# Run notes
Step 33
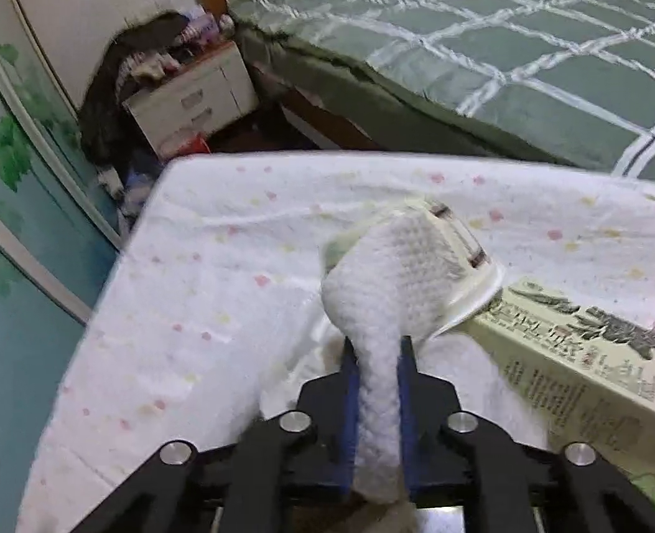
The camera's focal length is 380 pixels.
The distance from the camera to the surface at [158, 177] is 171.9 cm.
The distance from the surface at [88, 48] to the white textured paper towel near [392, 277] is 217.3 cm.
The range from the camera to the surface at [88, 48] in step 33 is 146.4 cm.
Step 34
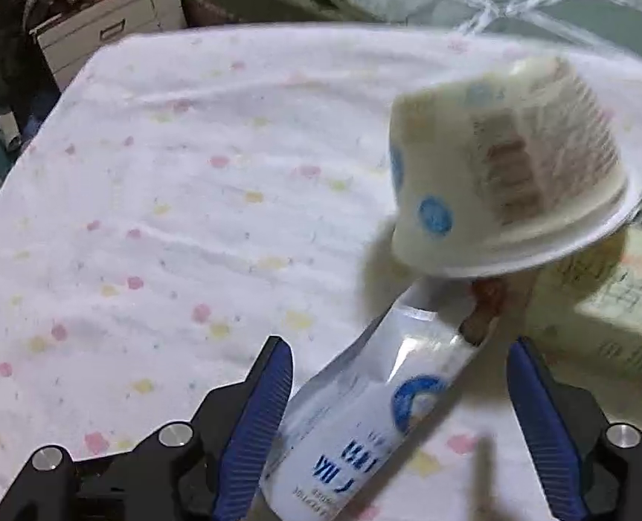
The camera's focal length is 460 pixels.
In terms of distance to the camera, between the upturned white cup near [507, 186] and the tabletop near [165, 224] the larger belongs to the tabletop.
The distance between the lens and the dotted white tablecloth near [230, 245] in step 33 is 29.3 cm.
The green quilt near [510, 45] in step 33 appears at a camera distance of 75.9 cm.
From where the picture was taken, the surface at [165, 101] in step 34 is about 25.8 cm away.
